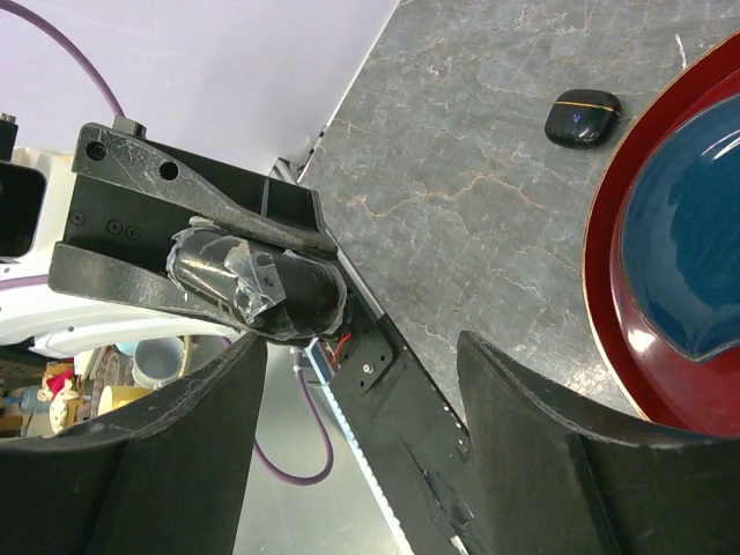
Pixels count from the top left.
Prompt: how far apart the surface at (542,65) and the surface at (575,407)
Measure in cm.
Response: approx. 40.0 centimetres

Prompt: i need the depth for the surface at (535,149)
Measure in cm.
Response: approx. 39.2 centimetres

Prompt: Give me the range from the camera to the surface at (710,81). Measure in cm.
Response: approx. 29.3 centimetres

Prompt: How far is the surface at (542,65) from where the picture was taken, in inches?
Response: approx. 15.8 inches

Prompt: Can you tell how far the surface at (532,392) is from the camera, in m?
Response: approx. 0.092 metres

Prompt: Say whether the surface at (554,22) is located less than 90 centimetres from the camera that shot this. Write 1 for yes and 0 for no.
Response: 1

